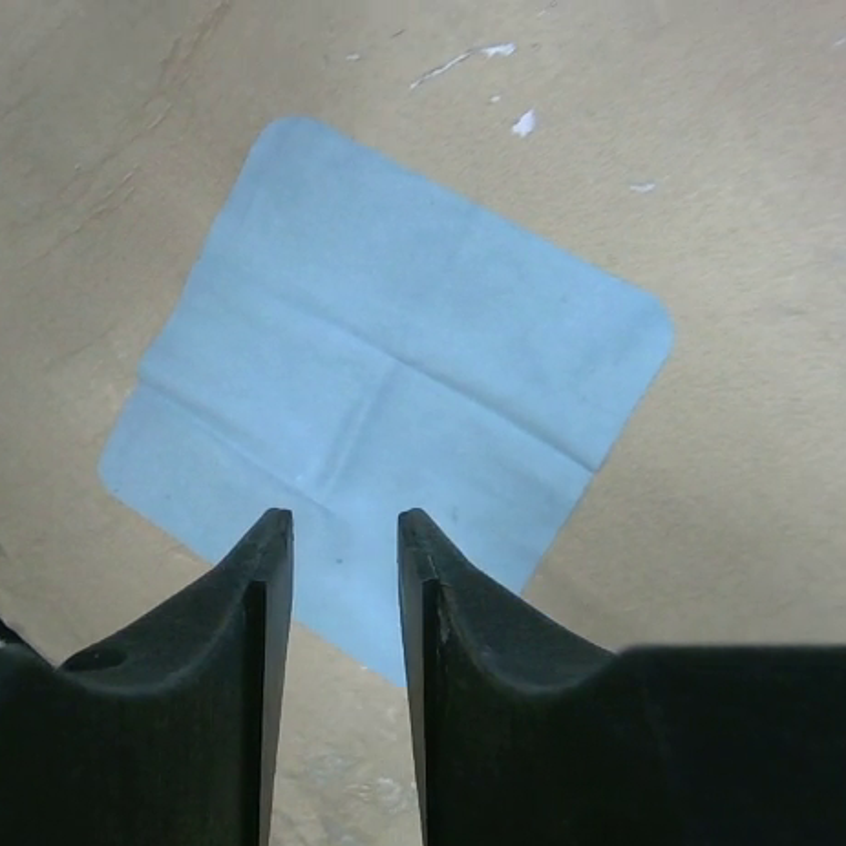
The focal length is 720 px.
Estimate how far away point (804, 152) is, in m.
0.190
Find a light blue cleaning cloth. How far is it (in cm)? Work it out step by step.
Location: (377, 351)
Opposite edges: (177, 308), (569, 513)
Size in the image = √((569 − 177)² + (513 − 308)²) = 442 px
Real size ≈ 13.5 cm
Distance = focal length × real size ÷ size in the image = 720 × 13.5 ÷ 442 = 22.0 cm
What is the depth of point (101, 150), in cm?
22.3
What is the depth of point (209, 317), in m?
0.223
